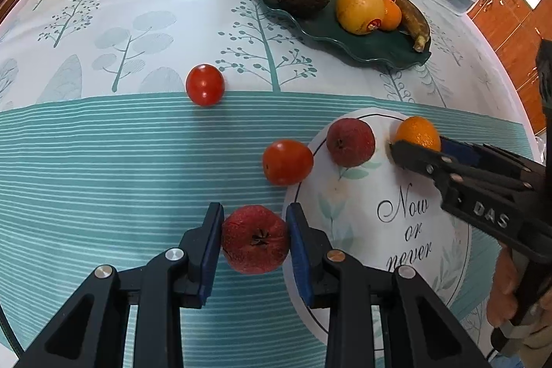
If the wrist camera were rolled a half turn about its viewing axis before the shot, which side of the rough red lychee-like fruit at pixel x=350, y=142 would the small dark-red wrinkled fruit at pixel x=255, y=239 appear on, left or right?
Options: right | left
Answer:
right
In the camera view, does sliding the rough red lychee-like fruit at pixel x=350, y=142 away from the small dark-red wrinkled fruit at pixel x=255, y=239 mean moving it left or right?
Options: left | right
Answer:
right
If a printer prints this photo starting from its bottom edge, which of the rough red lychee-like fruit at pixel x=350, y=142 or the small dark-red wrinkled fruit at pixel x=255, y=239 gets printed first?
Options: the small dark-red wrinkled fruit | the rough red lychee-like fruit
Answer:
the small dark-red wrinkled fruit
